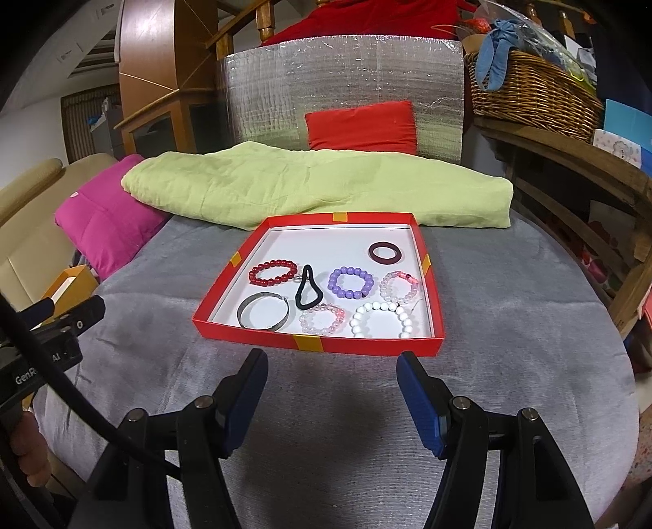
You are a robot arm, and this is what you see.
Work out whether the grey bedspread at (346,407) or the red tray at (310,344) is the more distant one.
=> The red tray is further away.
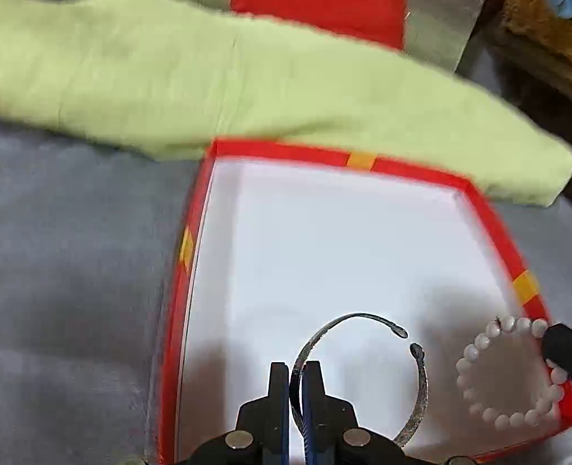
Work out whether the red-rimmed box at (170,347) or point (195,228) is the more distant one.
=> Point (195,228) is further away.
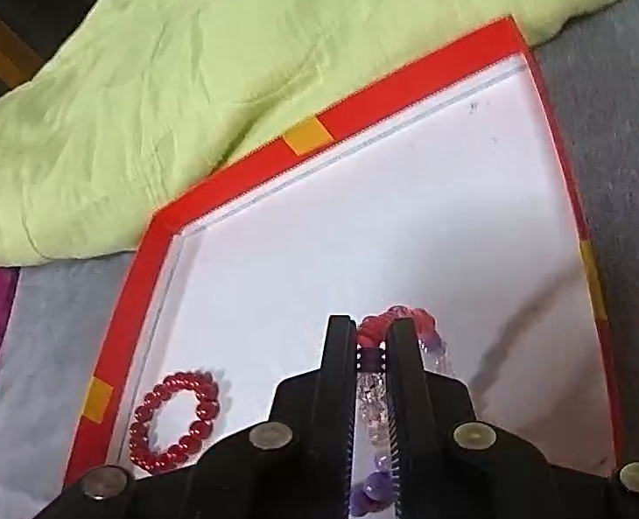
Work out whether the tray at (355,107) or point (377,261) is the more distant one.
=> The tray at (355,107) is further away.
